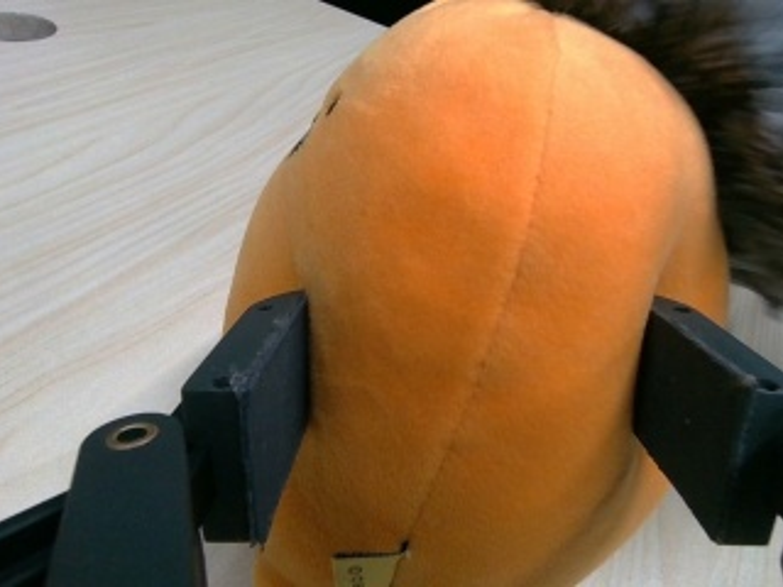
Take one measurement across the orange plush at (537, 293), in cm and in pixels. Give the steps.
Real span ≈ 10.3 cm
Endpoints: (233, 293), (725, 293)
Span in the image = 725 - 233 = 492 px
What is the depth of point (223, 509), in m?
0.067
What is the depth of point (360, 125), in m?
0.081
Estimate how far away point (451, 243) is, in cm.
7.5
